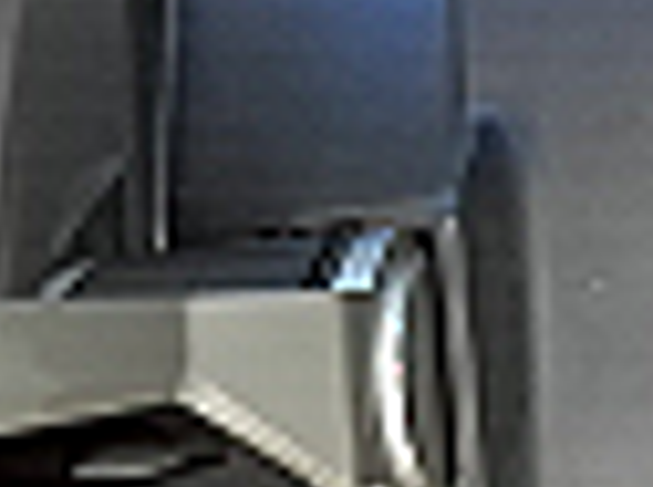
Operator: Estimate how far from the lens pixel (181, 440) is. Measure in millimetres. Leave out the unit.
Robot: 270
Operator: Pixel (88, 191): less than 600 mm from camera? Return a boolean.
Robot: true
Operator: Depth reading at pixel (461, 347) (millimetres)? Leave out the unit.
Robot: 369
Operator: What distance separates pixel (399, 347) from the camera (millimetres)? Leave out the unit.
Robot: 340
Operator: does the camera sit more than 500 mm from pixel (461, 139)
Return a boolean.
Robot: false
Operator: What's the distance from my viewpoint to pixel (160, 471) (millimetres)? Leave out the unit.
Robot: 259
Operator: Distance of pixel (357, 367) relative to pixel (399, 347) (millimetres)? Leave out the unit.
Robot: 21
